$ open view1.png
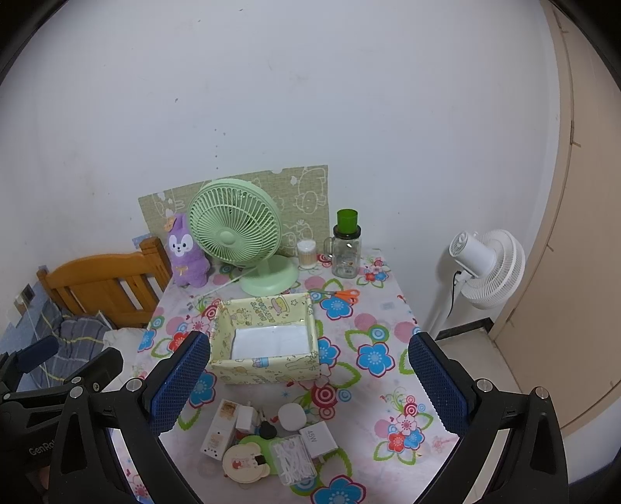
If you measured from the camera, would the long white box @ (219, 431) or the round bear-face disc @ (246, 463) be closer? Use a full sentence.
Of the long white box @ (219, 431) and the round bear-face disc @ (246, 463), the lower depth value goes to the round bear-face disc.
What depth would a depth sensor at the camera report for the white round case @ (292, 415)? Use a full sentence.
From the viewpoint of this photo, the white round case @ (292, 415) is 35.6 centimeters away.
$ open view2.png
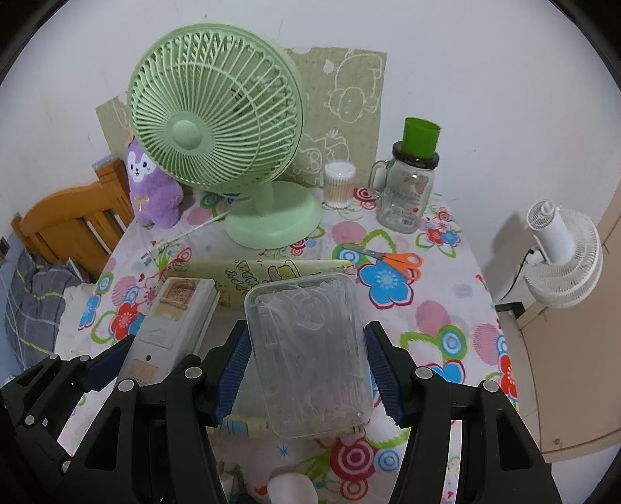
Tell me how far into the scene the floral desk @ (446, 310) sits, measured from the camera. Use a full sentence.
The scene depth at the floral desk @ (446, 310) is 28.7 centimeters.
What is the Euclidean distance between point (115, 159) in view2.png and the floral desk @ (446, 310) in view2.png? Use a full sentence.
Point (115, 159) in view2.png and the floral desk @ (446, 310) in view2.png are 70.6 centimeters apart.
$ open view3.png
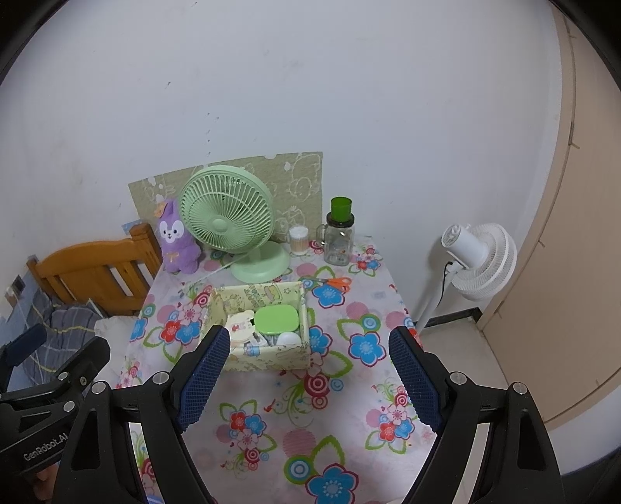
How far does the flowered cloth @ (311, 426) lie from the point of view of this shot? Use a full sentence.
The distance from the camera to the flowered cloth @ (311, 426) is 35.1 centimeters.
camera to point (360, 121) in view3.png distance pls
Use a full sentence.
Along the camera's viewing axis, point (360, 121) in view3.png is 53.8 centimeters out.
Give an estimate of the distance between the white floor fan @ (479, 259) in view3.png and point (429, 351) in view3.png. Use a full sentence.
From the white floor fan @ (479, 259) in view3.png to point (429, 351) in view3.png it is 76.6 centimeters.
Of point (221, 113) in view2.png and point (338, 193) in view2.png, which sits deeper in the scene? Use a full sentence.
Looking at point (221, 113) in view2.png and point (338, 193) in view2.png, the one further back is point (338, 193) in view2.png.
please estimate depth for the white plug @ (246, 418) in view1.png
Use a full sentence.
The white plug @ (246, 418) in view1.png appears at a camera distance of 33.5 centimeters.
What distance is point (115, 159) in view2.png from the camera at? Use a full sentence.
The range from the camera to point (115, 159) in view2.png is 37.1 centimeters.
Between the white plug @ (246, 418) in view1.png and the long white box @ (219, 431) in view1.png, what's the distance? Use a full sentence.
A string stretched from the white plug @ (246, 418) in view1.png to the long white box @ (219, 431) in view1.png would measure 6.1 centimeters.
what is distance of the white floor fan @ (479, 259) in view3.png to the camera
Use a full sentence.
The white floor fan @ (479, 259) in view3.png is at a depth of 64.4 centimeters.
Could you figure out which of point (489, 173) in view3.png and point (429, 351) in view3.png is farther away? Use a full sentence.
Of point (489, 173) in view3.png and point (429, 351) in view3.png, the one sitting further away is point (429, 351) in view3.png.
